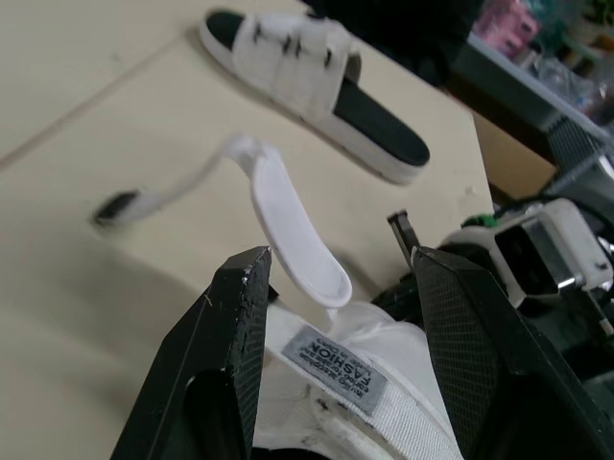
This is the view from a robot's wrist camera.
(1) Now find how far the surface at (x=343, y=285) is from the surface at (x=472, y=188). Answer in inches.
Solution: ~15.2 in
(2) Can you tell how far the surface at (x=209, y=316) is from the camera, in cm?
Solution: ~6.8 cm
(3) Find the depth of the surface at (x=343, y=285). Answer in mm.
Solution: ~160 mm
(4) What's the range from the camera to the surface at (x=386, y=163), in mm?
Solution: ~386 mm
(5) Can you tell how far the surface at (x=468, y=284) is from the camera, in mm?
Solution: ~74 mm
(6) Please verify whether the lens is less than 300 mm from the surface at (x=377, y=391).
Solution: Yes
